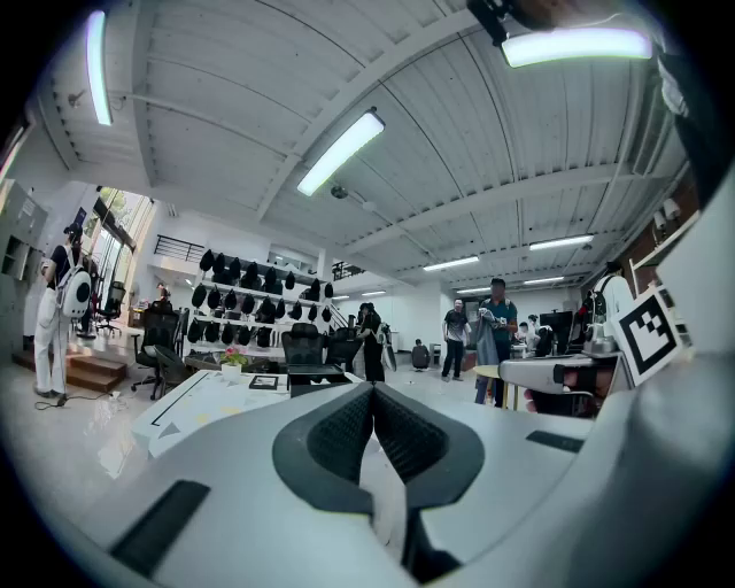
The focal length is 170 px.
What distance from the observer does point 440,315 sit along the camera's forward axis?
471.4cm

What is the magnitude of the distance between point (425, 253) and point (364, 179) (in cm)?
237.3

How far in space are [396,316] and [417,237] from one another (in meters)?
2.862

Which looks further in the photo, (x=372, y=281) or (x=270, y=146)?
(x=372, y=281)

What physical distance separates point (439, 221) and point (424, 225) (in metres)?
0.247

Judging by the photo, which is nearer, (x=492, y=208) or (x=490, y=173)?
(x=490, y=173)

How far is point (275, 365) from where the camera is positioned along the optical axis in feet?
7.501

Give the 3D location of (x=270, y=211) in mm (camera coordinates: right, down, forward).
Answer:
(-1682, -1433, 2537)

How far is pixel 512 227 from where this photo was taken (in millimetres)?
2467

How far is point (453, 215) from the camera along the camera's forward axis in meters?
2.234

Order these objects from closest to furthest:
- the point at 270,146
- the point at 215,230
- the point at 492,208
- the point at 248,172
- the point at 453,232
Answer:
the point at 270,146, the point at 248,172, the point at 492,208, the point at 453,232, the point at 215,230

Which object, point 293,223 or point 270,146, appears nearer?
point 270,146

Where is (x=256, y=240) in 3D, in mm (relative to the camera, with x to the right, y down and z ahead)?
(-4562, -2251, 6106)

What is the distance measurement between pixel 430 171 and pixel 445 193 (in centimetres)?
44.4

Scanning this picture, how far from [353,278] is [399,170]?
4.294 metres

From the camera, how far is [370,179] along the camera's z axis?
1929 mm

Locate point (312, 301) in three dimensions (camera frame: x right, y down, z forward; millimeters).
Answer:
(-885, 81, 2621)

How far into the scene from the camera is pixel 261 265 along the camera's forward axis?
6.947 ft

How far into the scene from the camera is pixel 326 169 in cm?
144.5

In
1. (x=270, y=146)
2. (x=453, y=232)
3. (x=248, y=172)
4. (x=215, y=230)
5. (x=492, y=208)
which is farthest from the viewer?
(x=215, y=230)

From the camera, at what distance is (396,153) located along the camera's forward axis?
1.526 meters

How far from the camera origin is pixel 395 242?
3493mm

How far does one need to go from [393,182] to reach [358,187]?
0.461 metres
